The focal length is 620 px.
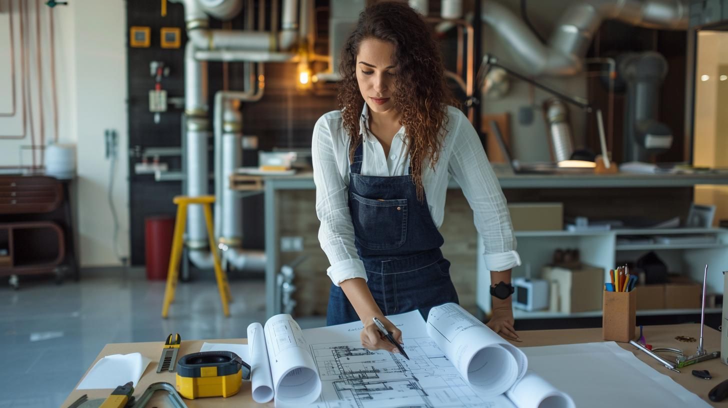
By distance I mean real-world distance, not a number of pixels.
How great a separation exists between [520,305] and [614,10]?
9.33 ft

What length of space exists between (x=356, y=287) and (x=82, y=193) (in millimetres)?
5011

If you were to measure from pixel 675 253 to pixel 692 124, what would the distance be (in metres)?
1.01

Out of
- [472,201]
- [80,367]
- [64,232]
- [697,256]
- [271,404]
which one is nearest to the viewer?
[271,404]

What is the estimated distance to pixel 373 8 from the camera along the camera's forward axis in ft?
4.58

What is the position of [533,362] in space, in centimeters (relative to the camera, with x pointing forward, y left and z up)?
(119, -33, -31)

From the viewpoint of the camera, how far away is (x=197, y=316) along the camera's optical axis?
4398mm

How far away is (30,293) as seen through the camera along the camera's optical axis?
16.5 ft

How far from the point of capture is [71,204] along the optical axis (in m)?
5.56

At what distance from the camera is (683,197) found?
14.3 ft

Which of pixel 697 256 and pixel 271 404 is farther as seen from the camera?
pixel 697 256

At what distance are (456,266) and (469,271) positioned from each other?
0.33 ft

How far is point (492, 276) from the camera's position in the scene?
1.44 metres

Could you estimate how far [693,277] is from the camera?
161 inches

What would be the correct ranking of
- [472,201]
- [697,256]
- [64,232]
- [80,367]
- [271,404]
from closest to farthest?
[271,404], [472,201], [80,367], [697,256], [64,232]

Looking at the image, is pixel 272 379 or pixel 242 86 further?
pixel 242 86

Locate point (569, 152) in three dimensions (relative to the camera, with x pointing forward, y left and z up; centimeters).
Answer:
(520, -173, 43)

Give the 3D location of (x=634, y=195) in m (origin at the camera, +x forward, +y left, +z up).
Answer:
(4.33, -1.90, 0.06)

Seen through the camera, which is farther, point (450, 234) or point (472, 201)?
point (450, 234)

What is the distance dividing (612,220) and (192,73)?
11.7 feet

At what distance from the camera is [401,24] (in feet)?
4.42

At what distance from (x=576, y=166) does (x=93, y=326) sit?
10.9 ft

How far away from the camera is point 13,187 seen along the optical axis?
507 centimetres
